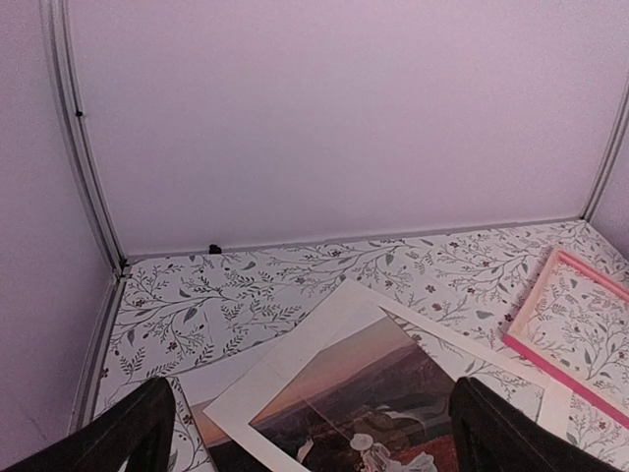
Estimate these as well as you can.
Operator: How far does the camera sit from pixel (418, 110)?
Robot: Approximately 51 centimeters
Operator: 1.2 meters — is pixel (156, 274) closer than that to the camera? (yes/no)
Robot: Yes
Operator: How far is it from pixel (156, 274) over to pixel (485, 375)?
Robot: Approximately 53 centimeters
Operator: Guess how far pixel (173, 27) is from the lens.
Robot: Approximately 38 centimeters
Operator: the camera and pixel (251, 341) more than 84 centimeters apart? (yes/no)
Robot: No
